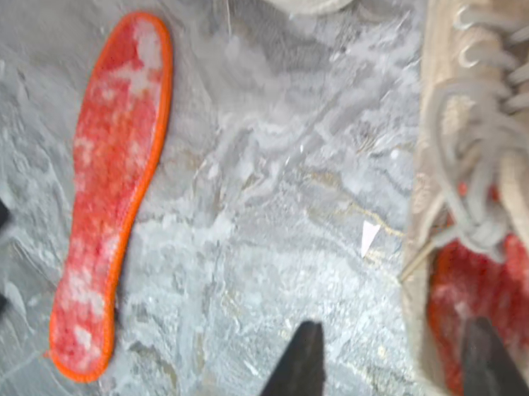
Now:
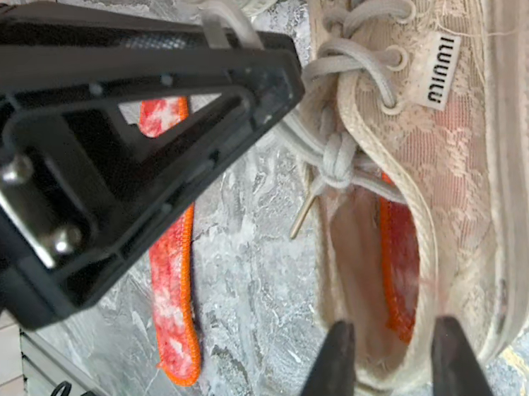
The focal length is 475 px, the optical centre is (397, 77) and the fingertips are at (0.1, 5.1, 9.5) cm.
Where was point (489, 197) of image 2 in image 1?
out of view
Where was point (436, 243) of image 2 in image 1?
out of view
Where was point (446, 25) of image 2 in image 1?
out of view
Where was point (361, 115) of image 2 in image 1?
[519, 195]
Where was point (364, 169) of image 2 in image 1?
[504, 242]
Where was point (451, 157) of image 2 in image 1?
out of view
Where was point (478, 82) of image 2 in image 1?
out of view
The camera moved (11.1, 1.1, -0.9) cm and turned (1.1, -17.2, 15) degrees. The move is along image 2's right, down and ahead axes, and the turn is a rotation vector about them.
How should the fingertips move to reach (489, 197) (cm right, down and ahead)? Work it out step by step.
Same point in image 1: out of view, so can't triangulate
Depth by eye ~ 16.6 cm
Right of the camera ~ 3.2 cm
Down from the camera ~ 3.9 cm
Offset = (right, down, depth) - fingertips = (3.2, 3.9, 16.6) - (0.1, 5.1, 9.5) = (3.1, -1.2, 7.1) cm
Would closing now pinch that exact spot? no
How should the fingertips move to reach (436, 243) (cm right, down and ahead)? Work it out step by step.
Same point in image 1: out of view, so can't triangulate
Depth by eye ~ 15.3 cm
Right of the camera ~ 1.3 cm
Down from the camera ~ 5.0 cm
Offset = (right, down, depth) - fingertips = (1.3, 5.0, 15.3) - (0.1, 5.1, 9.5) = (1.2, -0.1, 5.8) cm
Would closing now pinch that exact spot? no
